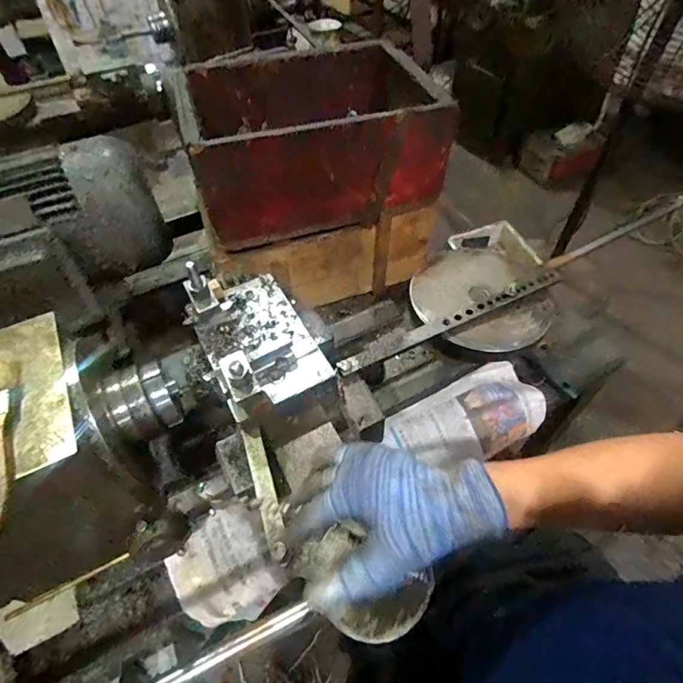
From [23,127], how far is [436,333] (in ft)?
3.79

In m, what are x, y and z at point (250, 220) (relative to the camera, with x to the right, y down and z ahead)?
(-0.123, -0.164, 0.589)

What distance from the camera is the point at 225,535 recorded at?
53.0 centimetres

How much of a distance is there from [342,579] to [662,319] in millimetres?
1946

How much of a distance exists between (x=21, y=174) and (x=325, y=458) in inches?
21.00

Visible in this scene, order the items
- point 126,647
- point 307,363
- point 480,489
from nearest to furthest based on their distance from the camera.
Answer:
point 480,489
point 307,363
point 126,647

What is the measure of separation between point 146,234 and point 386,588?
1.864 ft

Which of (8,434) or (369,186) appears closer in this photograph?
(8,434)

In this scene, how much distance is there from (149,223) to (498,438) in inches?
22.94

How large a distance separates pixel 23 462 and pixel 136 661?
37.2 cm

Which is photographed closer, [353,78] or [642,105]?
[353,78]

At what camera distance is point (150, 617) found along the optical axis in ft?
1.70

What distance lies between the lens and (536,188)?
2228 millimetres

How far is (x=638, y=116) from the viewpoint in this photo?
2.20 m

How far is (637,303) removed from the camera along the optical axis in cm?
182.2

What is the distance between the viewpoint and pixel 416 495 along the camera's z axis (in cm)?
28.7

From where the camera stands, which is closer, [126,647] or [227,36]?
[126,647]

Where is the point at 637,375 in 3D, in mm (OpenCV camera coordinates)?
(1056, 123, 1555)

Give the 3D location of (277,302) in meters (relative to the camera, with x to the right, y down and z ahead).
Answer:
(-0.078, -0.048, 0.529)

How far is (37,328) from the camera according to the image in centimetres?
38.6

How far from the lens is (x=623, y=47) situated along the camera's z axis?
6.533 feet

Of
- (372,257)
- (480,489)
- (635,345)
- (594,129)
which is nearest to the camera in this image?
(480,489)

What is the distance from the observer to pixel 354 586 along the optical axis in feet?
0.88
